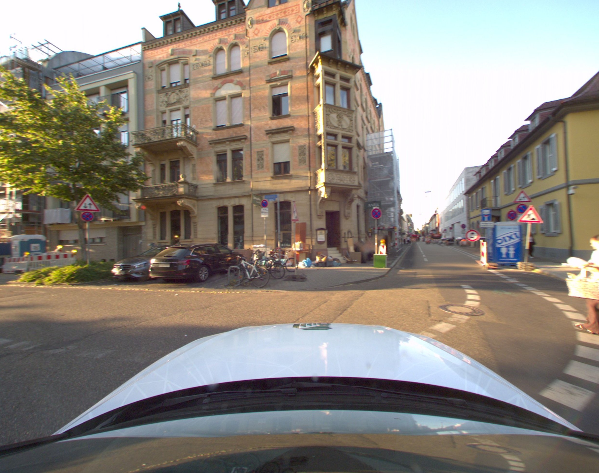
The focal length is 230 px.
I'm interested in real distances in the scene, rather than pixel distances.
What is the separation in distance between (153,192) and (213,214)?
433cm

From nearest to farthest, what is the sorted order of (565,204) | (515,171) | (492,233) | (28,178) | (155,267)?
(155,267) < (28,178) < (492,233) < (565,204) < (515,171)

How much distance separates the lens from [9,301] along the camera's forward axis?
291 inches

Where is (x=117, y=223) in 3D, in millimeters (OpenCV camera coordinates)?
(-13711, -1021, 18358)

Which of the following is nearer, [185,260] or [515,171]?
[185,260]

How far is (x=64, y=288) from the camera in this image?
9.34m

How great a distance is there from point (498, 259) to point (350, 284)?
924 cm

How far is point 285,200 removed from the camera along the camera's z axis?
14561 millimetres

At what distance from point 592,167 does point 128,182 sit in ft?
77.1

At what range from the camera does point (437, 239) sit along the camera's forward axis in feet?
150

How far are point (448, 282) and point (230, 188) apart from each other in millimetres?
13443

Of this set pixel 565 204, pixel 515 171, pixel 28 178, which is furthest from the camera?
pixel 515 171

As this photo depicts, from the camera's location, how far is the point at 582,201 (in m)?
11.3

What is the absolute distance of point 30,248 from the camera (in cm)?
1562

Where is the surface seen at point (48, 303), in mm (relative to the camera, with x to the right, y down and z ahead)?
(-6834, 1812, 6714)

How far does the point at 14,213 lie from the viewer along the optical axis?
19.5m

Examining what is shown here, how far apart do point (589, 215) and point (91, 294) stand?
21752 mm

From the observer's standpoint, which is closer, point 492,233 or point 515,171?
point 492,233

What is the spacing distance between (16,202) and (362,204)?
1123 inches

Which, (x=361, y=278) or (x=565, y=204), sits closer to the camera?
(x=361, y=278)

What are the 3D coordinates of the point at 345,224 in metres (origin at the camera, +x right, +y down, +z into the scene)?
(2.93, -0.77, 14.87)

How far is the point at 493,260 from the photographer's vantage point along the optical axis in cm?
1185

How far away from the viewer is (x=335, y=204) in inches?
585
